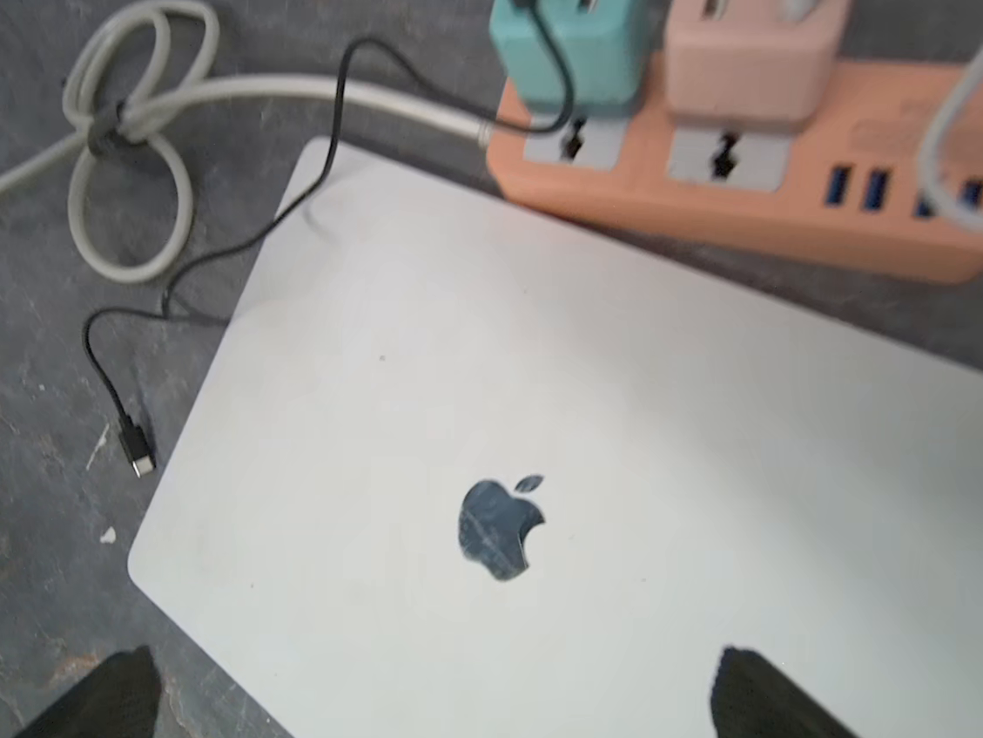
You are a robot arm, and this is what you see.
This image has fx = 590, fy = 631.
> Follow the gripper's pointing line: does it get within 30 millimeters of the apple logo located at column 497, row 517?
No
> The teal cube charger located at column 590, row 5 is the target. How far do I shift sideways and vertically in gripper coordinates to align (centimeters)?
You'd move 4.1 centimeters right and 9.4 centimeters up.
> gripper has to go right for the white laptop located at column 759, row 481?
Yes
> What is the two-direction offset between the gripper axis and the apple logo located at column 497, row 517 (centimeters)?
To center the apple logo located at column 497, row 517 on the tool axis, the gripper moves 2.0 centimeters right and 5.8 centimeters down.
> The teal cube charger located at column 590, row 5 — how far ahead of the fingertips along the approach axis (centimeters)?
Approx. 12.2 centimeters.
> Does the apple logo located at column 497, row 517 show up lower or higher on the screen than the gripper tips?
In the photo, the apple logo located at column 497, row 517 appears higher than the gripper tips.
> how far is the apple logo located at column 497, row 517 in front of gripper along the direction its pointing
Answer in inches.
I'd say 4.0 inches.
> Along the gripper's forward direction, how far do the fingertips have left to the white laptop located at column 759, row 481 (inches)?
3.3 inches along the approach axis.
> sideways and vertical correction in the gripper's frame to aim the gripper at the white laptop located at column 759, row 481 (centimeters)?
It's 9.9 centimeters right and 2.9 centimeters down in the gripper's frame.
